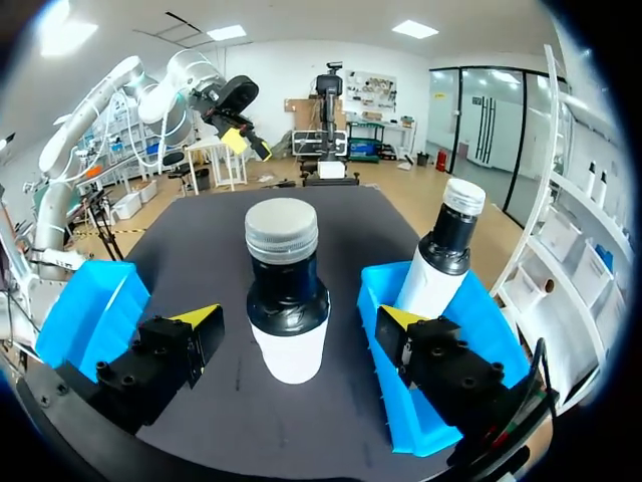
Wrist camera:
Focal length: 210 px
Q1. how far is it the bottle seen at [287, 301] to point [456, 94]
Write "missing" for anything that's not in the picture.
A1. 15.3 feet

